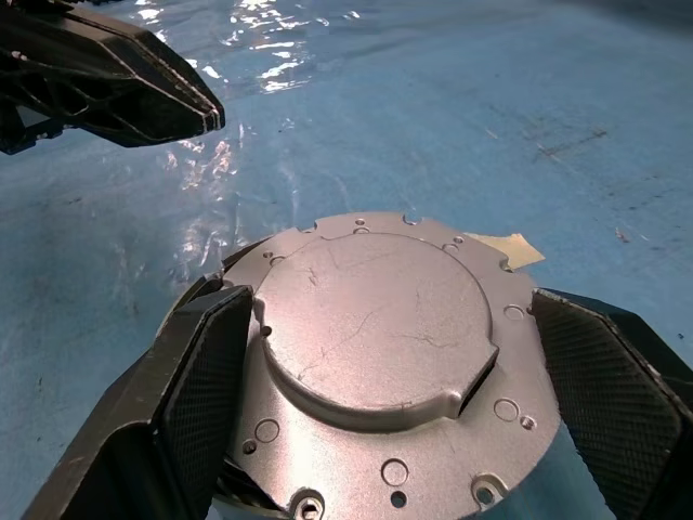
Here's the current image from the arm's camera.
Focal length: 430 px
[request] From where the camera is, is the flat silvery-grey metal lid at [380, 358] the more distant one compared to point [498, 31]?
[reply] no
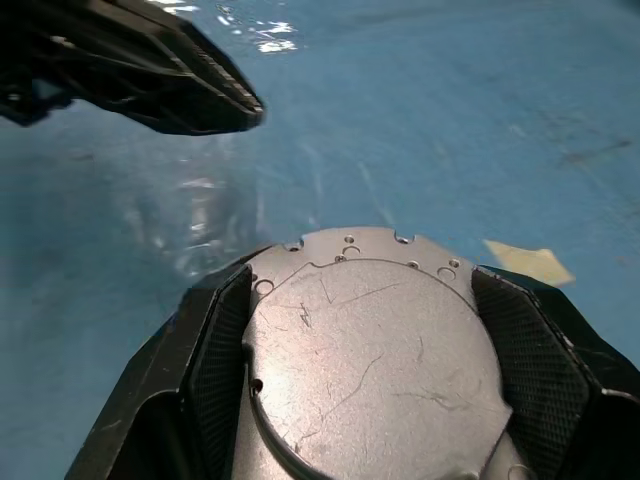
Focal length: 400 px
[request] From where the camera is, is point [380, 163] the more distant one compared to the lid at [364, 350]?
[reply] yes
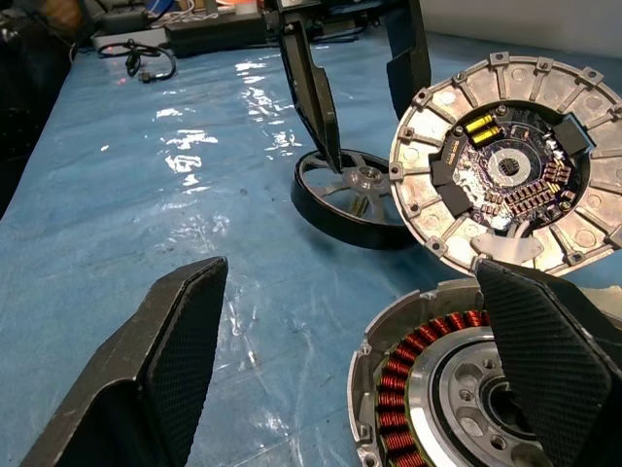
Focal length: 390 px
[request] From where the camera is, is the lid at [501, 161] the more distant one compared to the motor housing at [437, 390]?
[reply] yes
